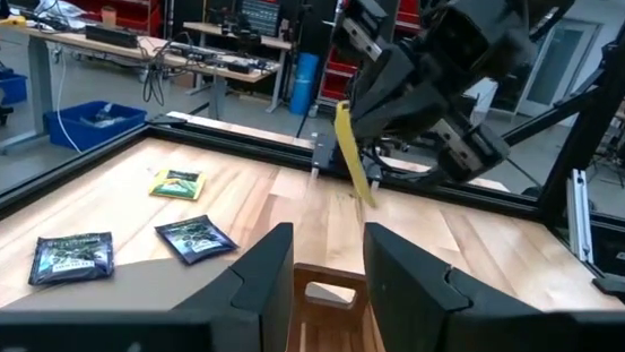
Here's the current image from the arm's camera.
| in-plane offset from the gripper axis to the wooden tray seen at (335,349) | right by 2.0 centimetres, down by 17.7 centimetres |
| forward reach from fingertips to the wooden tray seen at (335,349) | 13.5 centimetres |
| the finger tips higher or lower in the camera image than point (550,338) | higher |
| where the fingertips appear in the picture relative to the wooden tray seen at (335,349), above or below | above |
